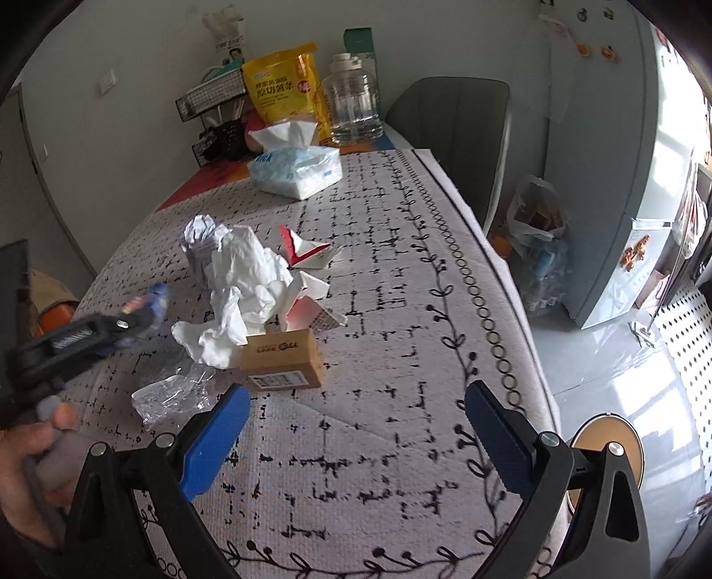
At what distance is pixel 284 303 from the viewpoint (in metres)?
0.19

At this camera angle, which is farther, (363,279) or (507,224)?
(507,224)

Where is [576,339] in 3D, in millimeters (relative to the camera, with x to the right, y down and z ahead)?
(949, 145, 890)

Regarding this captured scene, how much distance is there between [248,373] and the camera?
154mm

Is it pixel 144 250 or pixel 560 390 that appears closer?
pixel 144 250

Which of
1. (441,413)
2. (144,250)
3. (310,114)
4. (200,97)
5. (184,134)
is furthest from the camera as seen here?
(184,134)

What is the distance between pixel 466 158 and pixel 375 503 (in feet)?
2.69

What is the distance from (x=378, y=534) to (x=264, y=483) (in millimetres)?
73

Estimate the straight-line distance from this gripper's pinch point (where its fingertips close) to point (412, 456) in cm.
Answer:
5.7

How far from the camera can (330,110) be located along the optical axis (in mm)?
528

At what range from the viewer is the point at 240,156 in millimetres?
691

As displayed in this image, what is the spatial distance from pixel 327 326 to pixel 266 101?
25.79 inches

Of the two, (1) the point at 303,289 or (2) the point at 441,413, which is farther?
(1) the point at 303,289

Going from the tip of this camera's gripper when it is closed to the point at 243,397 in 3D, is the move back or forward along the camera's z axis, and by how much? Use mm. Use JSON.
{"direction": "back", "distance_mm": 23}

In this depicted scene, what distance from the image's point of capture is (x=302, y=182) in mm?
347

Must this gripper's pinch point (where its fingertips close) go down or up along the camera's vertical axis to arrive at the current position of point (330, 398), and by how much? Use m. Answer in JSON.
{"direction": "down", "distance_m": 0.023}

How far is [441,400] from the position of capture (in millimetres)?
155

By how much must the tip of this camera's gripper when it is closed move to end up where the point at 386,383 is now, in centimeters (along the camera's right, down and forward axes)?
(1.8, 1.3, 4.0)

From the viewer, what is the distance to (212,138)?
71.8cm

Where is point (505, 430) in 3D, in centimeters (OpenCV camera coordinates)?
(5.0, 4.1, 7.4)

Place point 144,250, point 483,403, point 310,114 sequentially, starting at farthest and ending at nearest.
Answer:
1. point 310,114
2. point 144,250
3. point 483,403

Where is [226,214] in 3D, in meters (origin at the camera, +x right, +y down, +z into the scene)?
(-0.209, -0.148, 0.390)

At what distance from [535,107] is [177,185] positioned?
60.18 inches

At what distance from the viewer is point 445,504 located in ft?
0.37

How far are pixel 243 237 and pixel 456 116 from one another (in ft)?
2.61

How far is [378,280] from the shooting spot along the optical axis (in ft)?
0.76

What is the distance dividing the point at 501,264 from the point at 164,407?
0.30 meters
